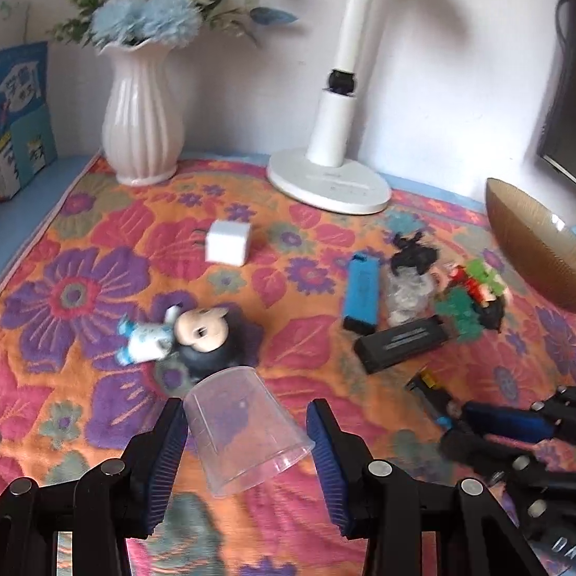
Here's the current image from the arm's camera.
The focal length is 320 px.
Jaw opening for the white cube-shaped plug?
(A) 71 millimetres (B) 7 millimetres (C) 33 millimetres (D) 16 millimetres
C
which is nearer, the white cube-shaped plug or the long black rectangular case
(A) the white cube-shaped plug (B) the long black rectangular case
B
What's the depth to the blue lighter?
(A) 114 millimetres (B) 222 millimetres (C) 30 millimetres (D) 58 millimetres
B
